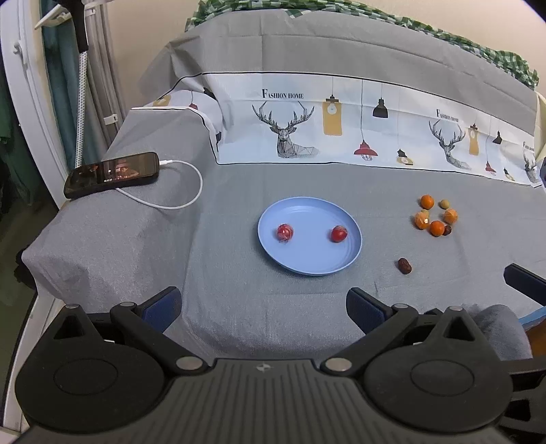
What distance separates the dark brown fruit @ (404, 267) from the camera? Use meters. 0.411 meters
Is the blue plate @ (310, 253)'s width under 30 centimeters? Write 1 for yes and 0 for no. 1
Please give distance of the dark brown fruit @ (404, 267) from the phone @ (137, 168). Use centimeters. 48.5 centimeters
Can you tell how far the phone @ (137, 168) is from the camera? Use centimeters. 34.7 centimeters
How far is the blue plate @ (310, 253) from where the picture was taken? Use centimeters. 45.1 centimeters
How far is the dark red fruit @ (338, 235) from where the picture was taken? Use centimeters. 46.2 centimeters
